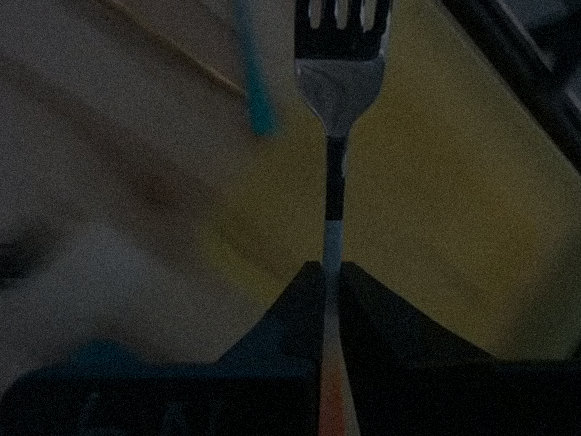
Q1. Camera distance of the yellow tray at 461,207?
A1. 30.8 centimeters

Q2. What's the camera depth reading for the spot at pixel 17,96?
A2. 22.5 centimeters

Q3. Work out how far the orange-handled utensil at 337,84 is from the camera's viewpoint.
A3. 9.5 centimeters

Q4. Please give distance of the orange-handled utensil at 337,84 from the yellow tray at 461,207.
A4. 24.8 centimeters

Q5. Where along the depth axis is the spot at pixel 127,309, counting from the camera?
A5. 25.2 centimeters

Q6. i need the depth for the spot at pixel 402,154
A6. 29.1 centimeters

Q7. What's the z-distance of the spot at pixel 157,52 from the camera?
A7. 24.1 centimeters

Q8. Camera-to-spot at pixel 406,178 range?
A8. 29.3 centimeters

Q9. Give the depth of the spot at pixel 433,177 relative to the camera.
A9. 29.9 centimeters

